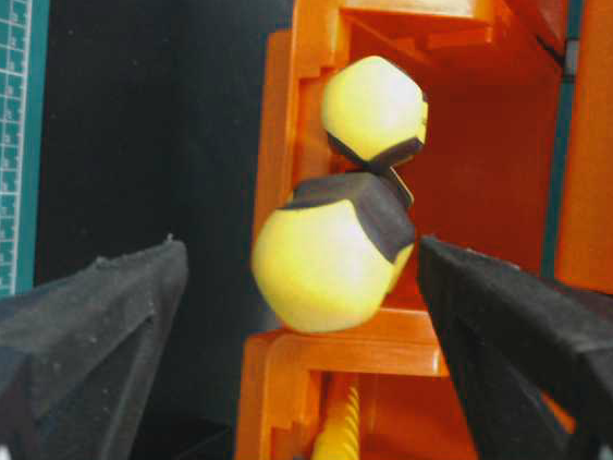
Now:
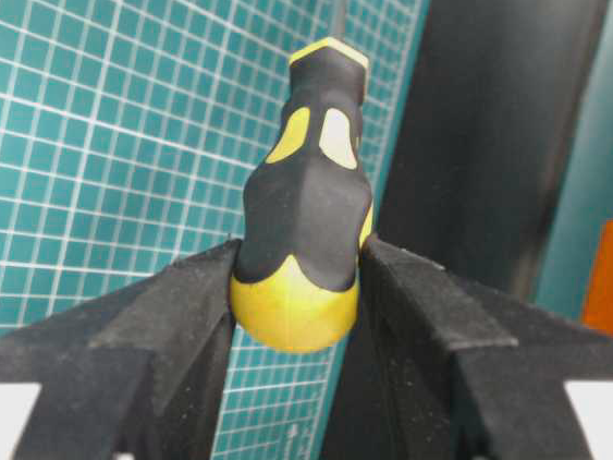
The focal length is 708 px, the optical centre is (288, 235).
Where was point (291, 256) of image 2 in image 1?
moved
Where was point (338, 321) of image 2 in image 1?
moved
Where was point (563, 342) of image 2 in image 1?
on the gripper
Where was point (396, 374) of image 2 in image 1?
on the gripper
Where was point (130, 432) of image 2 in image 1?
on the gripper
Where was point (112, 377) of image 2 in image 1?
on the gripper
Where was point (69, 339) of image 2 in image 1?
on the gripper
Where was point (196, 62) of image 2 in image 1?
out of view
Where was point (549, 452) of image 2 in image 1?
on the gripper
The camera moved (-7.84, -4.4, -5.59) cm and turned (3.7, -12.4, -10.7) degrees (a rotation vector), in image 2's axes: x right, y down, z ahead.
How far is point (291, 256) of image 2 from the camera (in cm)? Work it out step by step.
Same point in image 1: it moved, so can't triangulate
Depth: about 12.4 cm
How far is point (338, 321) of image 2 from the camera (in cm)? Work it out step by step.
Same point in image 1: it moved, so can't triangulate
Depth: about 12.6 cm
